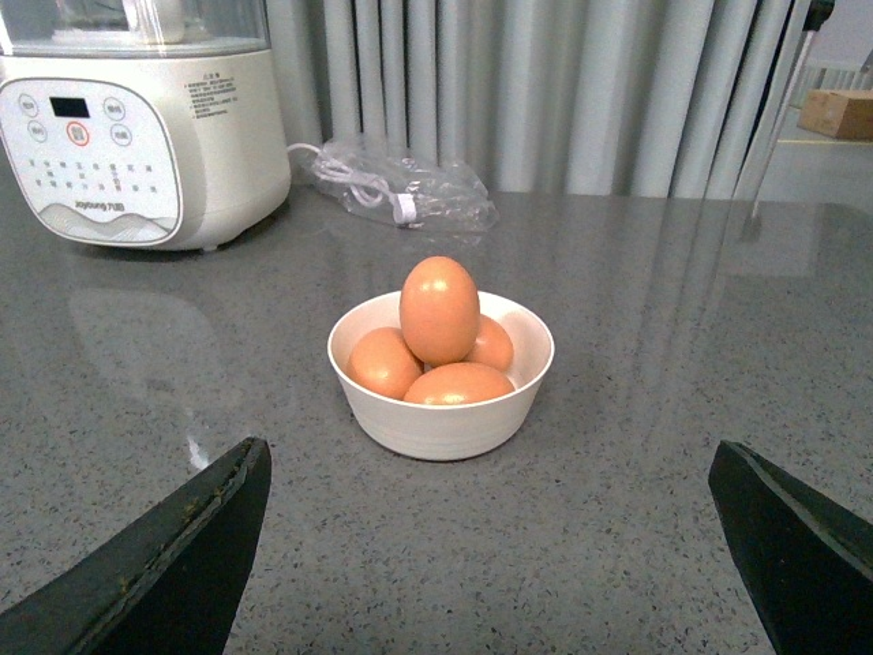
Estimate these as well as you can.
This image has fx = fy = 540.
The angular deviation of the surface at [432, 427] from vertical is 16°.
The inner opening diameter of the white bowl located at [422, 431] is 11.1 cm.
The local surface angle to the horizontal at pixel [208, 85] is 86°.
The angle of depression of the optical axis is 30°.
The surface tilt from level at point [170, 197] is 88°.
